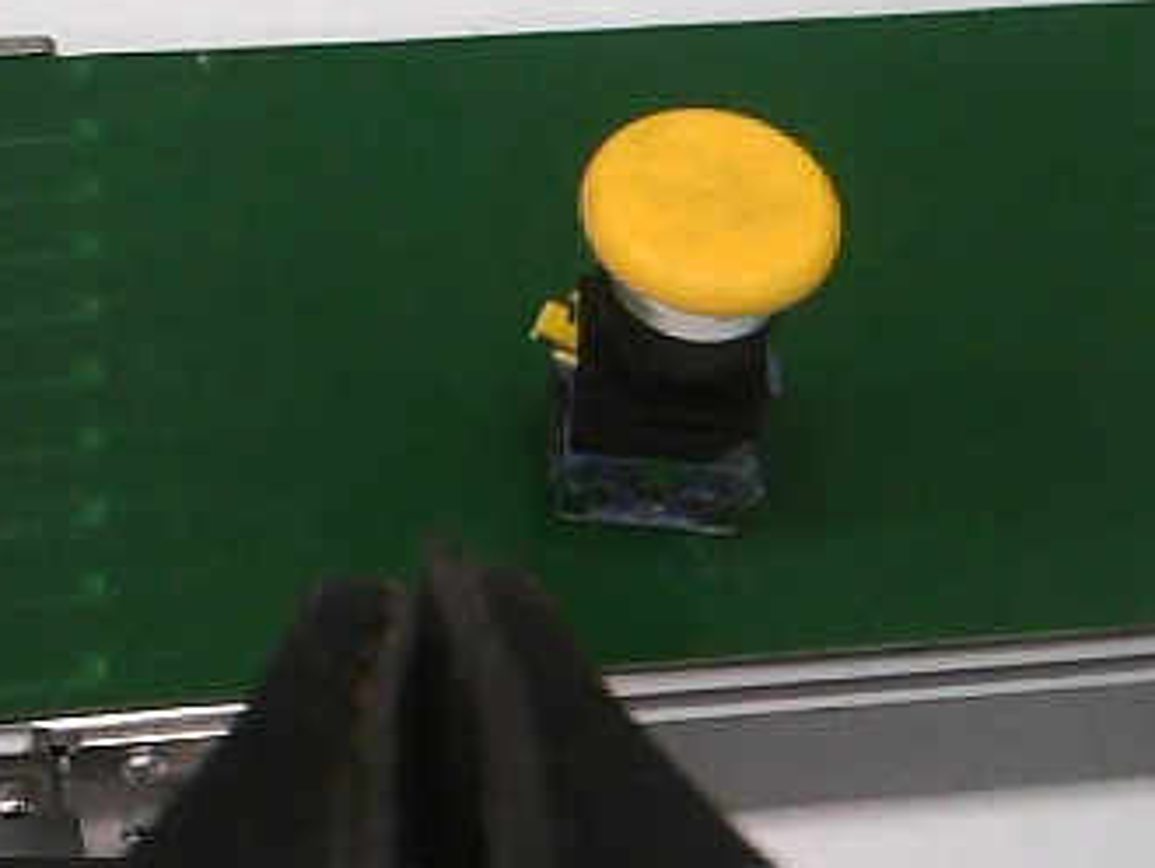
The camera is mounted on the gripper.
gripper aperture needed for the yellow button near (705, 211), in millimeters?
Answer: 38 millimeters
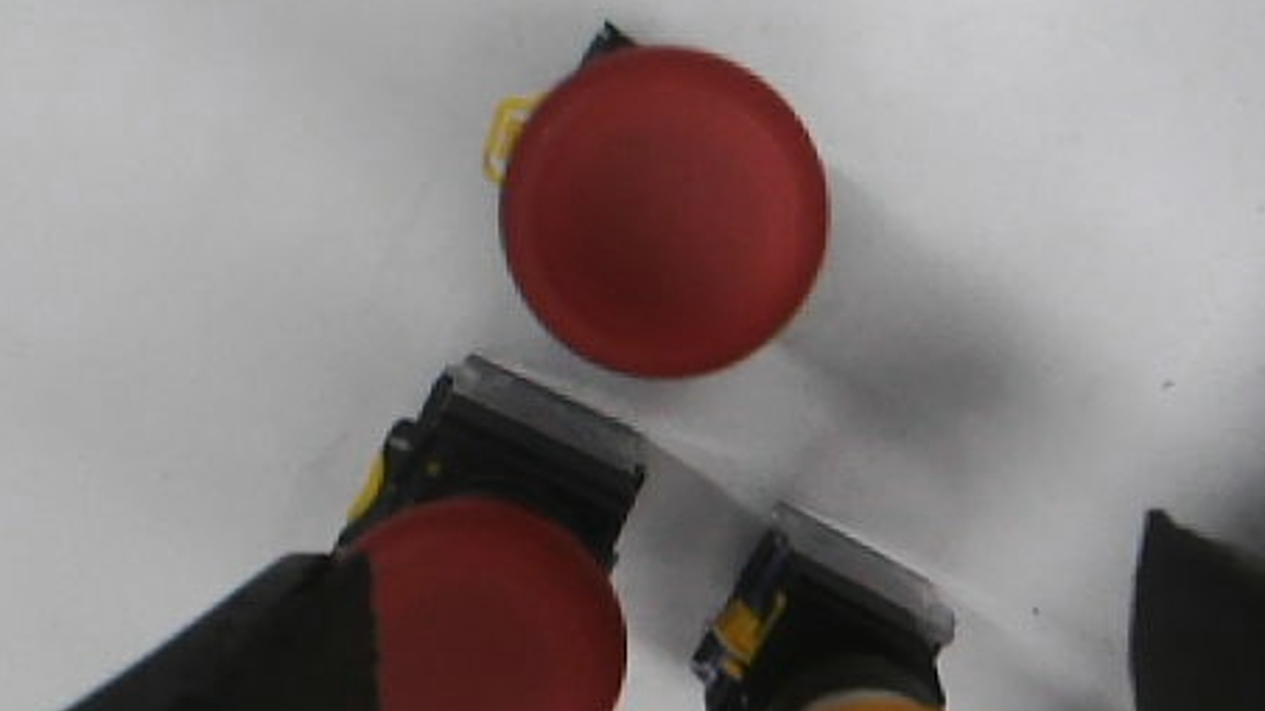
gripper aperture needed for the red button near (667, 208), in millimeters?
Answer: 38 millimeters
